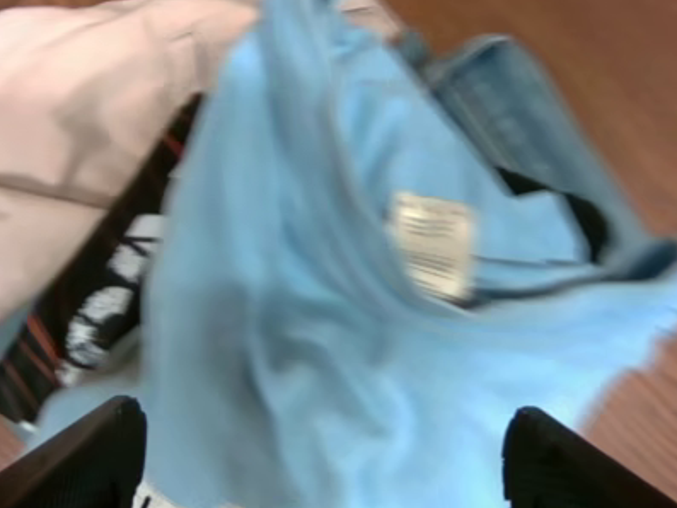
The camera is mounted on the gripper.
Please say whether the black garment @ (106, 292) lies to the right of the robot's hand. -> No
How far should the end effector advance along its axis to be level with the black garment @ (106, 292) (mm)? Number only. -> 124
